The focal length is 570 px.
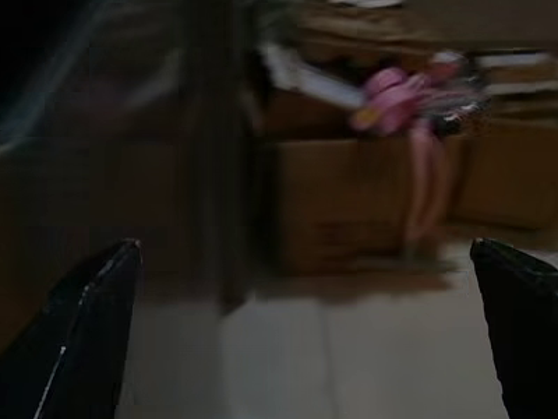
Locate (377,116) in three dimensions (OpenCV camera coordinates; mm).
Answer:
(169, -160, 975)

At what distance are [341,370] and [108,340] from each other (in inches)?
38.54

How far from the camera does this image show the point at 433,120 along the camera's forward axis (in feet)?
3.50

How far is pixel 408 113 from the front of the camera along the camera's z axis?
1.02 metres

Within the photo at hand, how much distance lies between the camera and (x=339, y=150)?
1.01 metres

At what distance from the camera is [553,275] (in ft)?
0.28

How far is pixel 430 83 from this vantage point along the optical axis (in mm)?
1130

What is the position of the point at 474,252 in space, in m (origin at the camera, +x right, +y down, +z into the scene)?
(0.037, 0.008, 0.109)

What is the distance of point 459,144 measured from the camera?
103.4cm

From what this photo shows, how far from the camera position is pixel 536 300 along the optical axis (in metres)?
0.08

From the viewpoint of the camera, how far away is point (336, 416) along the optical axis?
95.5cm

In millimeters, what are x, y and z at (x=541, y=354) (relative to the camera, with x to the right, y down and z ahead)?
(38, 21, 82)

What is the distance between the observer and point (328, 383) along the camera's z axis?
100.1cm

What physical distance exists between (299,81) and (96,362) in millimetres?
970

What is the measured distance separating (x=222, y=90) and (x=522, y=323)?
81.9cm

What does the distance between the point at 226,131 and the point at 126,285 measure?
31.94 inches
